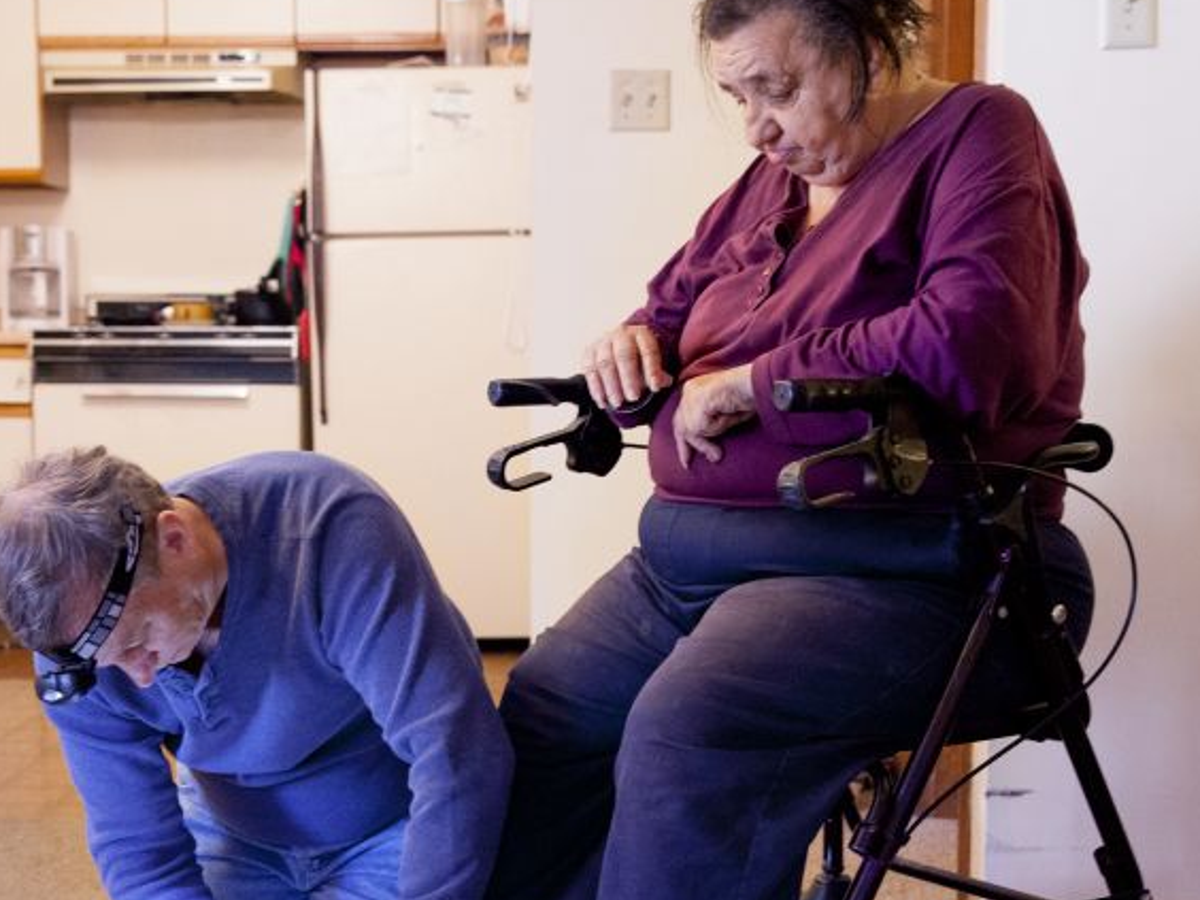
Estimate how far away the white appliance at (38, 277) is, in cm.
605.1
